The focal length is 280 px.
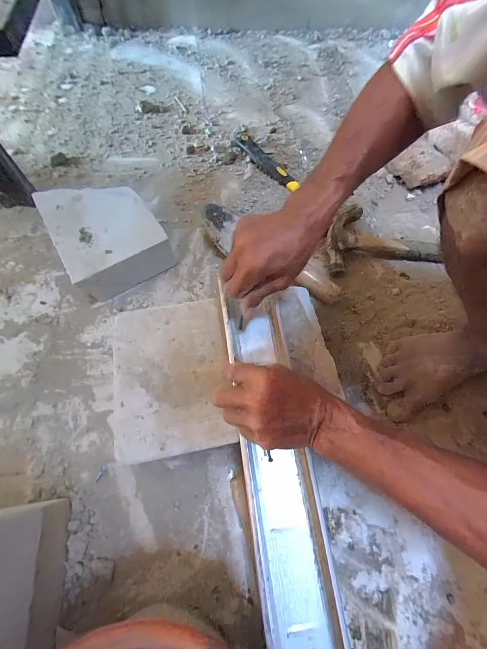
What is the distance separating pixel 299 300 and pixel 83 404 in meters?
0.352

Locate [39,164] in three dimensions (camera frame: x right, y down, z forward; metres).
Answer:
(-0.441, -0.345, 0.608)

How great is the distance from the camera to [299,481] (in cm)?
32.1

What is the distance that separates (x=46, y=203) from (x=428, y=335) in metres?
0.654

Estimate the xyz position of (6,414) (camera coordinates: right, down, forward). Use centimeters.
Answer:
(-33.8, 12.8, 40.1)

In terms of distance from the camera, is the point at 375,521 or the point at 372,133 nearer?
the point at 372,133

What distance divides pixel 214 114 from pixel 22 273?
58.5 centimetres

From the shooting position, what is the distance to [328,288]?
1.541 ft

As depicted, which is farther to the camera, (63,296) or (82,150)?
(82,150)

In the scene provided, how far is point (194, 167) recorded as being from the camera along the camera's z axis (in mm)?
627

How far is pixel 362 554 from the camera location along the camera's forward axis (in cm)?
35.7

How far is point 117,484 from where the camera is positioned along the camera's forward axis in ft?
1.228

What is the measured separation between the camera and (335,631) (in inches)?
11.04

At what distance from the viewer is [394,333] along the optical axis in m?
0.472

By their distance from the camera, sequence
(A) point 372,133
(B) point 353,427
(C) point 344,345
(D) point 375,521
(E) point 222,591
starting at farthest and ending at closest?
(C) point 344,345, (D) point 375,521, (E) point 222,591, (A) point 372,133, (B) point 353,427

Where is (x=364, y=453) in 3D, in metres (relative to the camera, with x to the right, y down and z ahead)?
(0.106, 0.113, 0.246)

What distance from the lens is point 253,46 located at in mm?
862

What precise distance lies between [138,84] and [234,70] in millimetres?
272

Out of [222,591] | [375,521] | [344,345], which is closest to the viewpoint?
[222,591]

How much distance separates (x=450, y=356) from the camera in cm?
41.3

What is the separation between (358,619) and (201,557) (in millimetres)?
197

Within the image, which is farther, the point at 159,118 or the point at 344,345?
the point at 159,118

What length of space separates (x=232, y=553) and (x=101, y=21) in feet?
4.383
